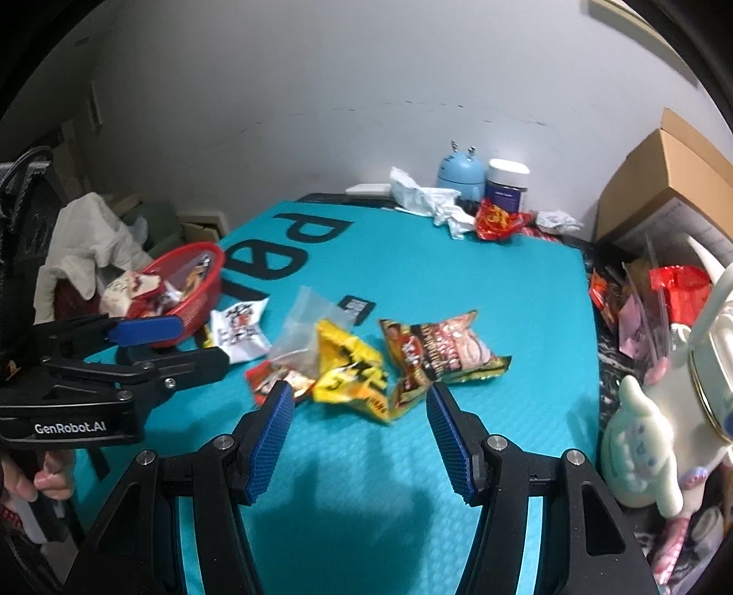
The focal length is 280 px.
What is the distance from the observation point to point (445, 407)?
0.315 feet

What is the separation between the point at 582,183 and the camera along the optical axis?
1.072 ft

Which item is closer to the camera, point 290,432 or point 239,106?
point 290,432

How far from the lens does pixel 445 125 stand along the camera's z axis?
0.395 meters

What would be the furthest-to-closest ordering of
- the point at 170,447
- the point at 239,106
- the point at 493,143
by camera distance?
the point at 239,106, the point at 493,143, the point at 170,447

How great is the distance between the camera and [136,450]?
0.185m

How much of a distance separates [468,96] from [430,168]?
0.533 ft

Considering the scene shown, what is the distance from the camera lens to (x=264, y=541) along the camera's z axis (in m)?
0.138

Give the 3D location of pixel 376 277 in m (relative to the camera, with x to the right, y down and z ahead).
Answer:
(0.019, -0.043, 0.333)

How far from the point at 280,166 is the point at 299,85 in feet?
0.737

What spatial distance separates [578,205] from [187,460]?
56.8 cm

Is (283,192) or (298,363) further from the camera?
(283,192)

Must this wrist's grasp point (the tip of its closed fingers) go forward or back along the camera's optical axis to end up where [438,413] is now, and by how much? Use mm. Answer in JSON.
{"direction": "back", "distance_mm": 29}

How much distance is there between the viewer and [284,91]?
1.545 feet

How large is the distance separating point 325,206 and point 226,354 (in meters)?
0.440

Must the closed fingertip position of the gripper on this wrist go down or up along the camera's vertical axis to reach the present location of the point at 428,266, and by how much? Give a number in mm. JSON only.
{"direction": "up", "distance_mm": 93}

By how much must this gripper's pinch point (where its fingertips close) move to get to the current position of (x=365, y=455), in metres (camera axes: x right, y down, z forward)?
(0.003, 0.065, 0.055)

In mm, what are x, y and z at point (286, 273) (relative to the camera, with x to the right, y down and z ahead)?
(-97, -51, 361)

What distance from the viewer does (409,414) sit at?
204 mm

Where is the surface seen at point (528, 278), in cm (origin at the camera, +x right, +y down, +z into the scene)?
(20.2, -4.1, 29.5)

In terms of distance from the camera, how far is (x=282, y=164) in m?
0.616

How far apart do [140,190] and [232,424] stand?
5.397 feet

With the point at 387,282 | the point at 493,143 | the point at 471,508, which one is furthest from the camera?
the point at 493,143

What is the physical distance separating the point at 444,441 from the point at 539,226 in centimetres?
40.3

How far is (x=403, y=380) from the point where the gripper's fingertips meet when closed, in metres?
0.082

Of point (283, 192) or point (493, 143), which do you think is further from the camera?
point (283, 192)

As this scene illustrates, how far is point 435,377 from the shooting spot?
0.192 m
